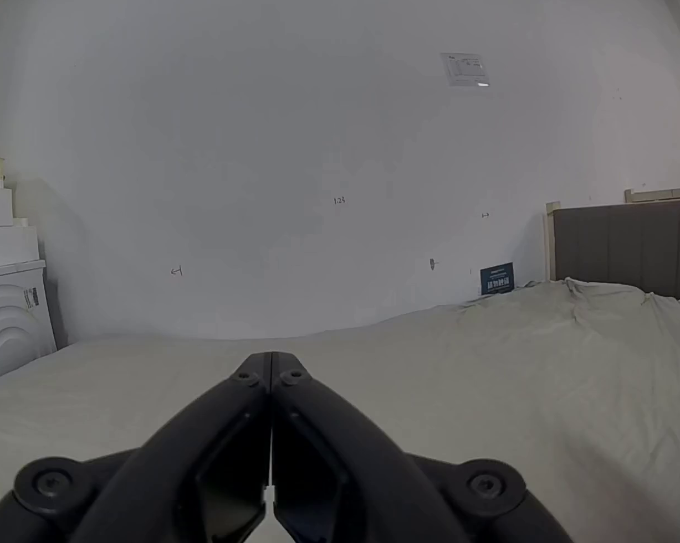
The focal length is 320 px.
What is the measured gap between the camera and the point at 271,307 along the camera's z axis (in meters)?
1.154

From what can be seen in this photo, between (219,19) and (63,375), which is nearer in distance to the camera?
(63,375)

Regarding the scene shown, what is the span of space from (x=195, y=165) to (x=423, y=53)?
107.0cm

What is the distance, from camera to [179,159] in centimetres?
102.4

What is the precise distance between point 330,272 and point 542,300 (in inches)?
31.57

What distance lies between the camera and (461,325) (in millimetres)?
981

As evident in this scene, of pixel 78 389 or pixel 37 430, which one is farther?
pixel 78 389

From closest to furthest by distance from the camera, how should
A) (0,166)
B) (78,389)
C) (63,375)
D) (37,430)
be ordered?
(37,430) → (78,389) → (63,375) → (0,166)

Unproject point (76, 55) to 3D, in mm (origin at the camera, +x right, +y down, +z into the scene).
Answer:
(-1198, -994, 846)

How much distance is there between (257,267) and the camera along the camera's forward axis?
1.128 meters

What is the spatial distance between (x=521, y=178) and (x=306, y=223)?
0.981 m

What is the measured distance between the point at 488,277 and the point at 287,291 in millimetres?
835

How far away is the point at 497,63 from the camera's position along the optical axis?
45.67 inches

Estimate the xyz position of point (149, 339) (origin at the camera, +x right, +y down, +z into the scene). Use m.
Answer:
(-0.710, 0.289, 1.049)

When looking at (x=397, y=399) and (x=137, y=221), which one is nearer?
(x=397, y=399)

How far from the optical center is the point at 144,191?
3.353 feet

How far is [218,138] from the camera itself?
103.5cm

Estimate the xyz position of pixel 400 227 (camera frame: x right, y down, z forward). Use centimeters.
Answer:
(23.5, -16.2, 118.9)

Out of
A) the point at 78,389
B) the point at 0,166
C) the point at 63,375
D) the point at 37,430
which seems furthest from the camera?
the point at 0,166

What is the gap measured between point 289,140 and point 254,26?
1.770 feet

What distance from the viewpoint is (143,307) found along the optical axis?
1088 mm

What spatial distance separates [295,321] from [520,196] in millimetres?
1100

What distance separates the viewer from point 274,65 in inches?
40.17
